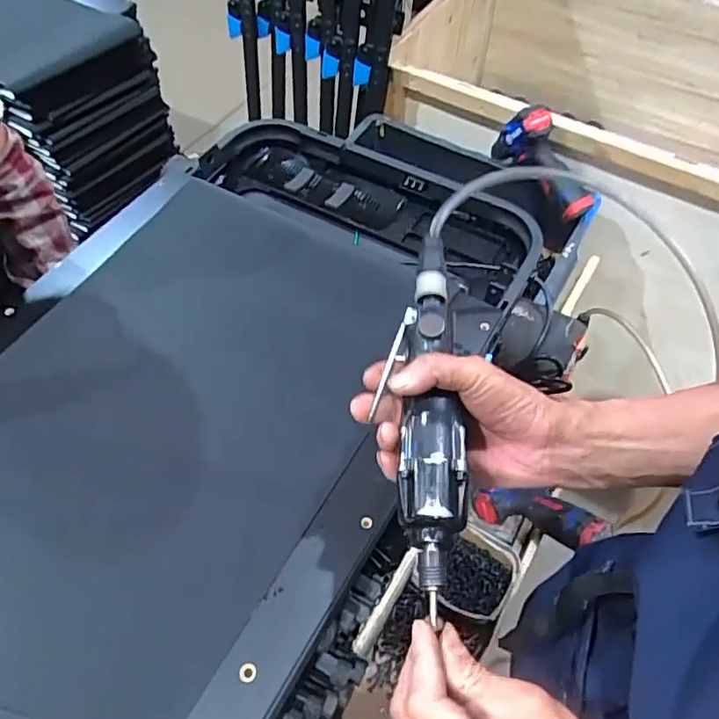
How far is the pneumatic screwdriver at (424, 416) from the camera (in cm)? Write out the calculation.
Opposite edges: (427, 234), (435, 626)
Actual size parallel to the image plane ≈ 28.2 cm
Apparent size = √((435 − 427)² + (626 − 234)²) = 392 px
Focal length ≈ 580 px
Distance from the camera = focal length × actual size / apparent size = 580 × 28.2 / 392 = 41.7 cm
